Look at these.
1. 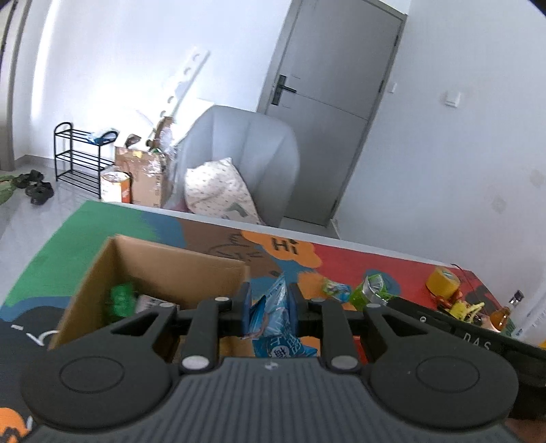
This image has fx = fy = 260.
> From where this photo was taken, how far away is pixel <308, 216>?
roughly 223.7 cm
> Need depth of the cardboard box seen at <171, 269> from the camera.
roughly 26.6 cm
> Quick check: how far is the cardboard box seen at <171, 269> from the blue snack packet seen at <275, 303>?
roughly 17.2 cm
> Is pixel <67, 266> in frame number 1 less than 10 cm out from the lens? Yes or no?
no
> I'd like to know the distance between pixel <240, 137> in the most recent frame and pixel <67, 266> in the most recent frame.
roughly 85.1 cm
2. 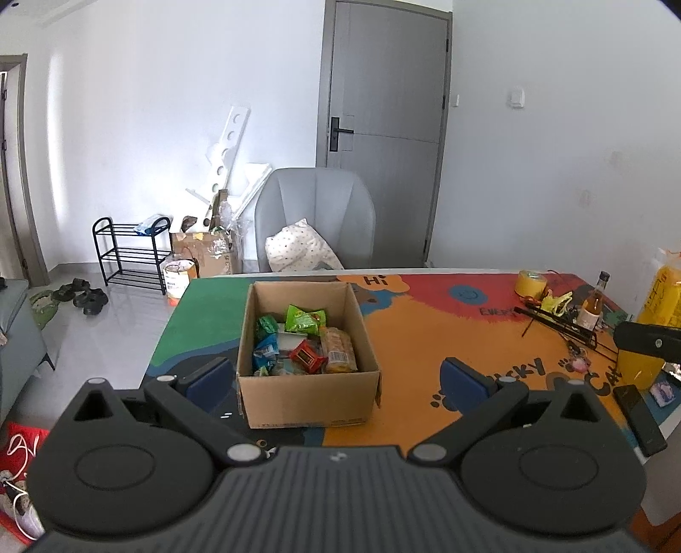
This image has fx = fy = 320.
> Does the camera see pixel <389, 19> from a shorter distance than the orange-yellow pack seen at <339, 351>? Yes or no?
no
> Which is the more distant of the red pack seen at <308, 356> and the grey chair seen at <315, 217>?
the grey chair
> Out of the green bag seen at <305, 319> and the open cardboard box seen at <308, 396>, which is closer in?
the open cardboard box
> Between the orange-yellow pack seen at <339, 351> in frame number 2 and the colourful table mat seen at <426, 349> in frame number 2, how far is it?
roughly 19.3 cm
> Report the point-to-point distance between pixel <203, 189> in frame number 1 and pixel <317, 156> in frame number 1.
roughly 129.1 cm
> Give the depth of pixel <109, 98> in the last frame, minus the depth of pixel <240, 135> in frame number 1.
54.8 cm
